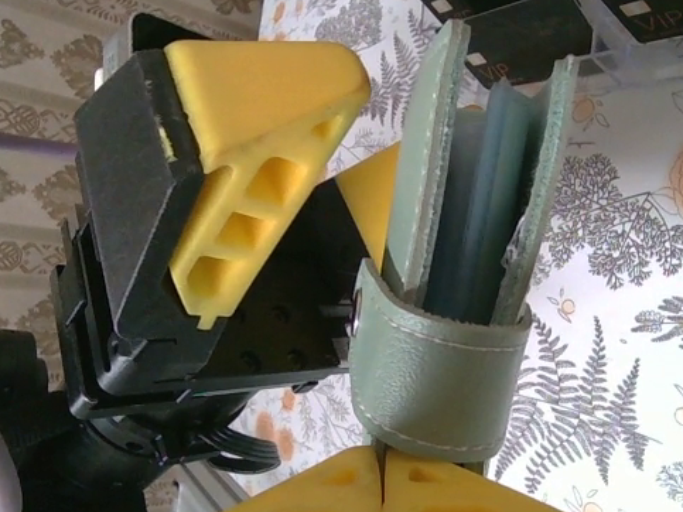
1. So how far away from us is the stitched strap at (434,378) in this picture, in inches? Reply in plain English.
The camera is 3.2 in from the stitched strap at (434,378).
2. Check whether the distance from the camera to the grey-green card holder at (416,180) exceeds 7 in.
Nope
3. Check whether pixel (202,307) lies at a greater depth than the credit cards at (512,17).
Nope
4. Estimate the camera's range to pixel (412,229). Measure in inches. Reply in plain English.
Its depth is about 3.4 in.
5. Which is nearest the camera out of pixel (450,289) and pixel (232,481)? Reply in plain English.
Pixel (450,289).
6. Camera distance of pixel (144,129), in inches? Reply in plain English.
4.3 in from the camera.
